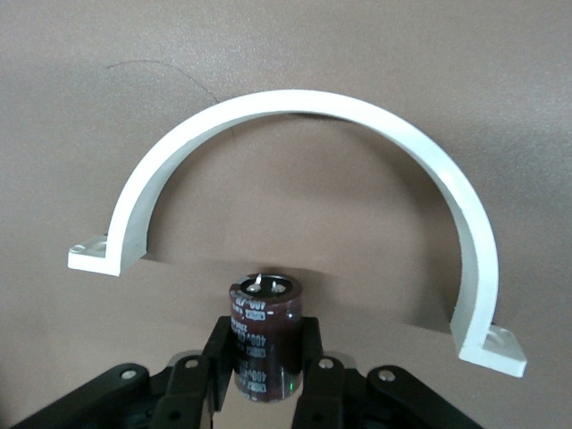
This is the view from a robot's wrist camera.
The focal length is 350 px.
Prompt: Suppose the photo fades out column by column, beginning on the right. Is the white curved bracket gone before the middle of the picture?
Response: yes

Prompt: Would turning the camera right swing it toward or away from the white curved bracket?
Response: toward

